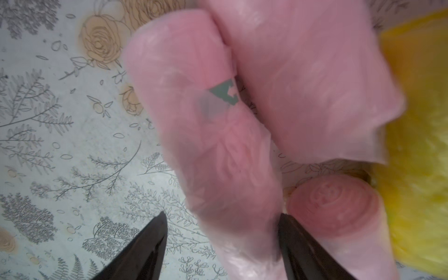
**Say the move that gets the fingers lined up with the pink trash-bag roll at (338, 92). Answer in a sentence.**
Shift 4.4 centimeters to the right and 7.5 centimeters up.

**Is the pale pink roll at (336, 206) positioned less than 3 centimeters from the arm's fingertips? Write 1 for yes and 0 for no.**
0

